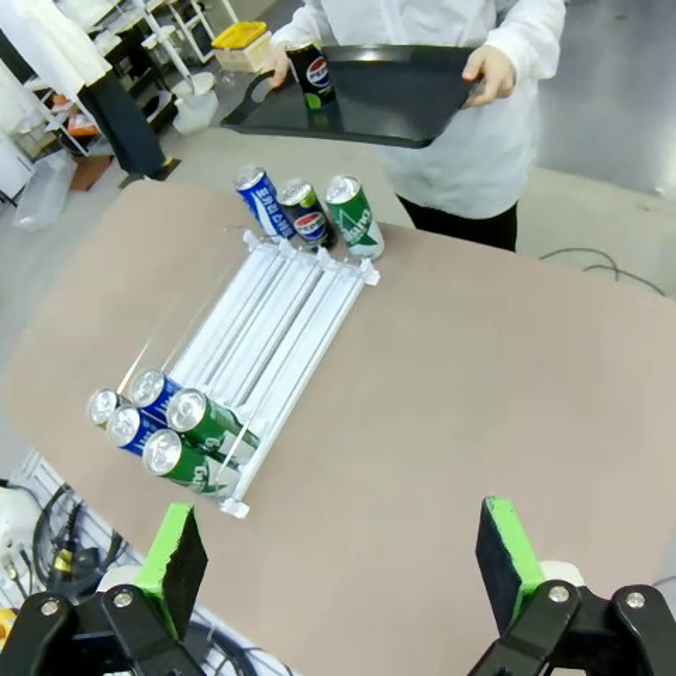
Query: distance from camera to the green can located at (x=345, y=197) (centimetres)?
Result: The estimated depth of the green can located at (x=345, y=197) from the camera is 63.1 centimetres.
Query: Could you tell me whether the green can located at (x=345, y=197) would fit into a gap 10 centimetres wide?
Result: yes
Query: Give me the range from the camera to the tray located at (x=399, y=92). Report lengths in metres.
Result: The estimated depth of the tray located at (x=399, y=92) from the camera is 0.644 metres.
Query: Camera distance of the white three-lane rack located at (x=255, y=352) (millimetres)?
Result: Along the camera's viewing axis, the white three-lane rack located at (x=255, y=352) is 716 millimetres out.
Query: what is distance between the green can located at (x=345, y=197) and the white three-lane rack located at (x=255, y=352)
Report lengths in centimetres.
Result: The green can located at (x=345, y=197) and the white three-lane rack located at (x=255, y=352) are 24.9 centimetres apart.
